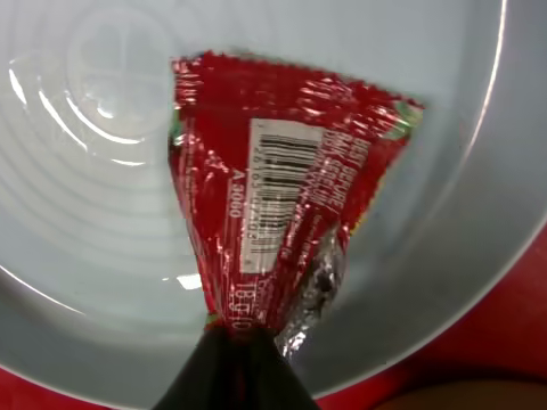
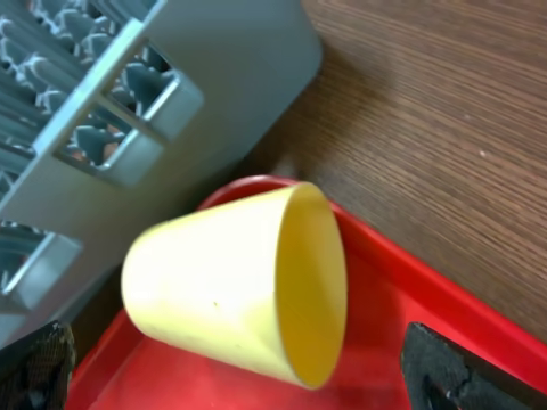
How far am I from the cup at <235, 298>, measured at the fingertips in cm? 2.9 cm
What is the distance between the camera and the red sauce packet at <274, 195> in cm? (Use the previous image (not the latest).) 8.4 cm
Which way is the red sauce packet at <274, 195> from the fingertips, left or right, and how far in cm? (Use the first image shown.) 0.9 cm right
